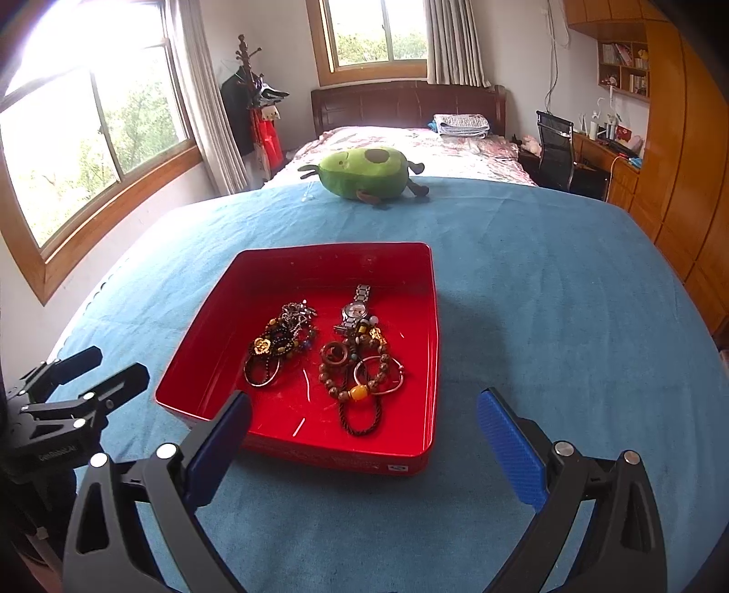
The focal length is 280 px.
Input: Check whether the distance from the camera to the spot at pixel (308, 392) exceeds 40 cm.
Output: No
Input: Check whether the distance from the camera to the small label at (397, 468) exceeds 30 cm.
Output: No
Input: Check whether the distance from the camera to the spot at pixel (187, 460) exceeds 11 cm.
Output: No
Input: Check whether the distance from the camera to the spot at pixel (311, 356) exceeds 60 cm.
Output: No
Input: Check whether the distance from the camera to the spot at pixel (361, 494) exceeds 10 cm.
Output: Yes
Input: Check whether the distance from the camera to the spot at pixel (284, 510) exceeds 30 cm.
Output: No
